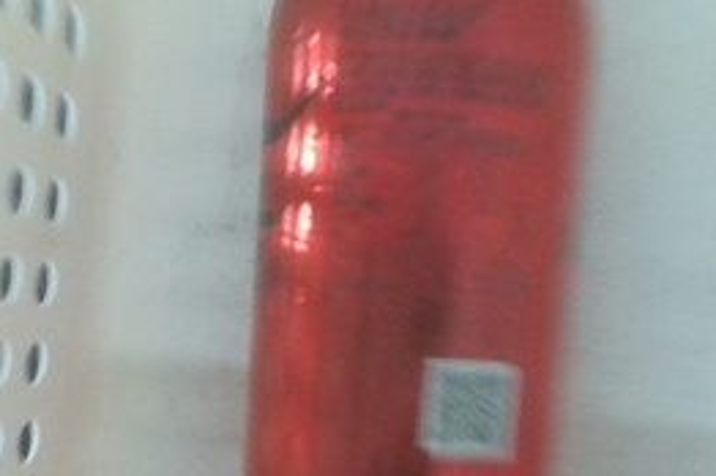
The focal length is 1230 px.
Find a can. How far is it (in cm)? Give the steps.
Pixel: (411, 324)
Opposite edges: (253, 353), (553, 374)
Apparent size = sqrt((553 - 253)^2 + (374 - 353)^2) = 301 px
Actual size: about 5.1 cm
Depth = focal length * actual size / apparent size = 1230 * 5.1 / 301 = 20.8 cm
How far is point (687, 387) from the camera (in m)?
0.240
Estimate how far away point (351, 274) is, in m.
0.200
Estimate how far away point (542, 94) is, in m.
0.202
